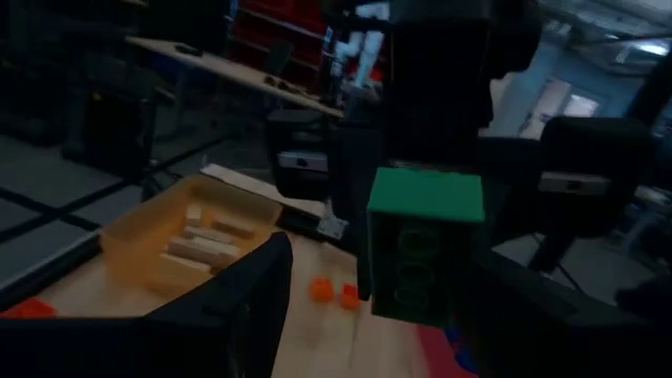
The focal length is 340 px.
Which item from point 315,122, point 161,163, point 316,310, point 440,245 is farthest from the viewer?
point 161,163

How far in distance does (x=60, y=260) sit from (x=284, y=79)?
8.564ft

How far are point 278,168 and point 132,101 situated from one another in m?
2.333

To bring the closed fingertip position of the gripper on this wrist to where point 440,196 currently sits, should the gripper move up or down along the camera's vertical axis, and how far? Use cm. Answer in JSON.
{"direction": "up", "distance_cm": 1.8}

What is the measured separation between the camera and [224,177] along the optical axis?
76.4 cm

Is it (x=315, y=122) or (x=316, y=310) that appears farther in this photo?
(x=316, y=310)

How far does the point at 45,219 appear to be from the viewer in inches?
61.95

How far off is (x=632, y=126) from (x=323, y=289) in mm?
456

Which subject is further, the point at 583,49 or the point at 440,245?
the point at 583,49

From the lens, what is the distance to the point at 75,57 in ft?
7.581

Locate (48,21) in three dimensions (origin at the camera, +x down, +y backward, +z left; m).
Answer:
(-1.149, -2.267, 1.950)

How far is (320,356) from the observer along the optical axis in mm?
437

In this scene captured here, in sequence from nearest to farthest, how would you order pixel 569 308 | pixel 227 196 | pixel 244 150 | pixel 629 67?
1. pixel 569 308
2. pixel 227 196
3. pixel 244 150
4. pixel 629 67

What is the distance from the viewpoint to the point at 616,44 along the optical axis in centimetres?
376.7

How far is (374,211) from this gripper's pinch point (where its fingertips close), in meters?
0.029

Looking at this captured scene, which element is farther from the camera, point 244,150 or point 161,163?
point 244,150

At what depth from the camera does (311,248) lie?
645 mm

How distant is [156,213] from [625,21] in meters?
4.983

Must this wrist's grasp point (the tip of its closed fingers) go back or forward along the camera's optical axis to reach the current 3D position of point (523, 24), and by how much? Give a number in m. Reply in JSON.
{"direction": "forward", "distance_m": 0.043}

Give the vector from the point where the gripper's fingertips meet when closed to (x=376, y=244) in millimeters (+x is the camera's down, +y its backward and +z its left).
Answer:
(-5, 17, 0)

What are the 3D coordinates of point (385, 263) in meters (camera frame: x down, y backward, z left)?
(0.020, -0.098, -0.014)

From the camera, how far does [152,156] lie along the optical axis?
94.58 inches

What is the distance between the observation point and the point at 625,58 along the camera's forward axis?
12.403 ft

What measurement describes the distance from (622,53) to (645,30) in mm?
266

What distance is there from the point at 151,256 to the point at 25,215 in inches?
65.15

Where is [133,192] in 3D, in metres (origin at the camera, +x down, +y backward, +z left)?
(0.003, -1.991, 1.207)

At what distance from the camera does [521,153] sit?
0.486 ft
